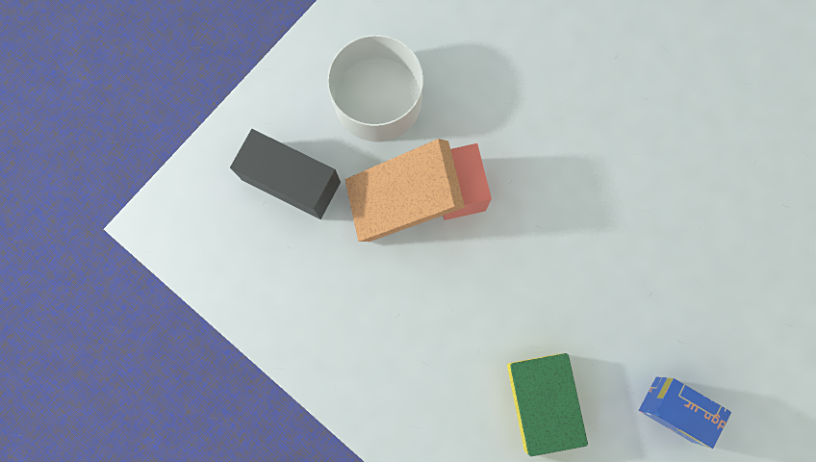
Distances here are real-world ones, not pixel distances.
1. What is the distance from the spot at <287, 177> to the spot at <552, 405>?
0.409 metres
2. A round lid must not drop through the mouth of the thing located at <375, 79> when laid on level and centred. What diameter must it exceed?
0.112 metres
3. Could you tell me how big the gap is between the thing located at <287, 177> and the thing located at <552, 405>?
0.292 metres
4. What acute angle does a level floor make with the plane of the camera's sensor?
10 deg
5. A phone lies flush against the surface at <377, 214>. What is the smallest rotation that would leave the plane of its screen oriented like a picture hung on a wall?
54 deg
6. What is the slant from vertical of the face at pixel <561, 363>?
90 deg
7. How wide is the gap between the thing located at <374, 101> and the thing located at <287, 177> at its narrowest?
0.062 metres
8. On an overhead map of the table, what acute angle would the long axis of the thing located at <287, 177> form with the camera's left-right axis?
27 deg
